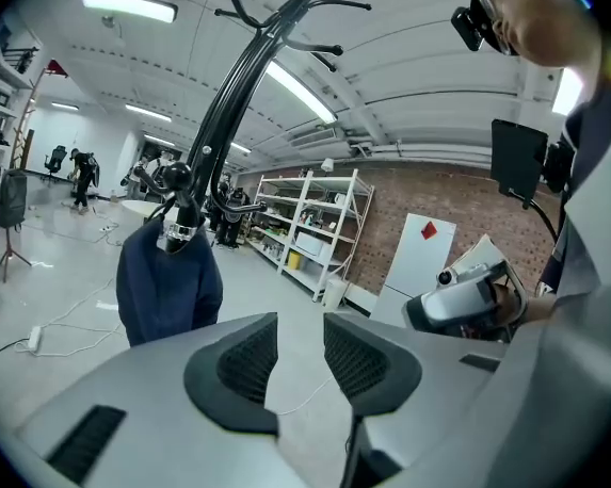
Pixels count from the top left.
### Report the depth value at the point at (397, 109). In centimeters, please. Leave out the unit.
154.0

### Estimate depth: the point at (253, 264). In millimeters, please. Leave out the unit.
2923

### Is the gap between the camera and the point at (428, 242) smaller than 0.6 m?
Nope.

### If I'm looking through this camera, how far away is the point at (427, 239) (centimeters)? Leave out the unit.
140.8

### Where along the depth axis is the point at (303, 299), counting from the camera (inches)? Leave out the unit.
89.2

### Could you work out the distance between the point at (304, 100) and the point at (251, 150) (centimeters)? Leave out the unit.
277.9

